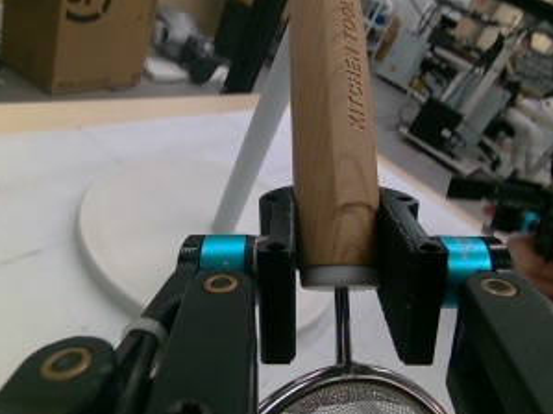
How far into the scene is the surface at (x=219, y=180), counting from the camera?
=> 39cm
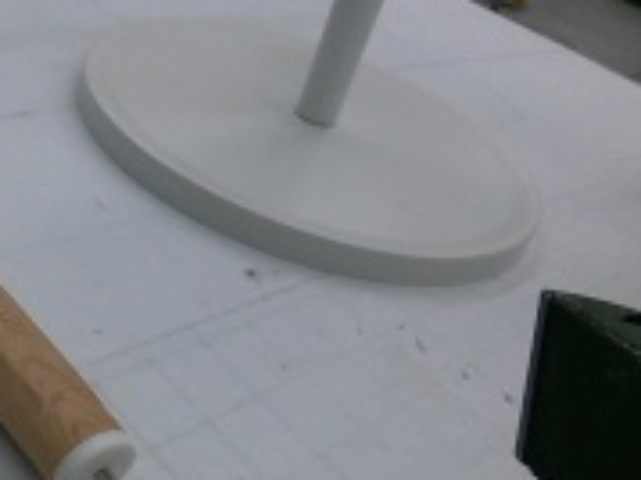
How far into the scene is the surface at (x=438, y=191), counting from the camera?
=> 34cm
